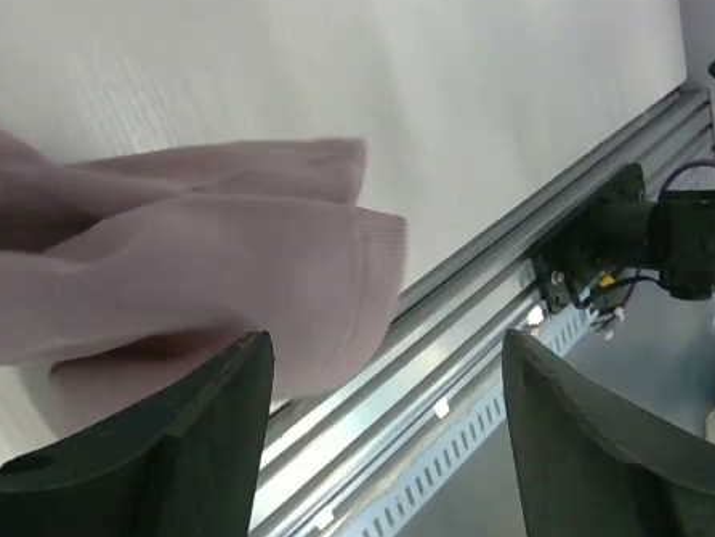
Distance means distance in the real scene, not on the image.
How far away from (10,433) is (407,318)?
0.825 feet

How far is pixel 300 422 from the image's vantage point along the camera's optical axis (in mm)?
390

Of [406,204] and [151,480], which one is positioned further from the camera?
[406,204]

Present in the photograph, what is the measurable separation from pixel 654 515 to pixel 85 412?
26.5 cm

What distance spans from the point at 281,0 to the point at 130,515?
1.092ft

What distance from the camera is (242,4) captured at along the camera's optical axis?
33.4cm

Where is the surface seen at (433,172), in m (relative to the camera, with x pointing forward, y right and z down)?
(0.446, 0.055, -0.069)

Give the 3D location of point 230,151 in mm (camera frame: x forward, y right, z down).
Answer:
(291, -59, -54)

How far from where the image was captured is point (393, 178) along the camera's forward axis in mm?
421

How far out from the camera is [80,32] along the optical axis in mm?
284

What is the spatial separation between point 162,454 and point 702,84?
829 mm

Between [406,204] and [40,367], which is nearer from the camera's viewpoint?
[40,367]

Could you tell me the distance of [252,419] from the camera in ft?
0.412

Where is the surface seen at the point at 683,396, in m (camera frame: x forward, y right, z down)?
(0.782, 0.417, 0.164)

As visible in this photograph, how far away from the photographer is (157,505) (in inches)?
3.01

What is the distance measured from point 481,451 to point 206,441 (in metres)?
0.451

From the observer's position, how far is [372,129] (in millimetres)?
404

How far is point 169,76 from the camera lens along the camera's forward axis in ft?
1.026

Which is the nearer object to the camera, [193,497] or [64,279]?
[193,497]

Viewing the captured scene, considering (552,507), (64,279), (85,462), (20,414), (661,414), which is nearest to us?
(85,462)

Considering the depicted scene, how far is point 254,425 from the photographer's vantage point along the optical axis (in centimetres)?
12.6

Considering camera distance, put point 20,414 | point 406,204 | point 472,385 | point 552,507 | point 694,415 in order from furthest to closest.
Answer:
point 694,415, point 472,385, point 406,204, point 20,414, point 552,507

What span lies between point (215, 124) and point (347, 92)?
0.094m
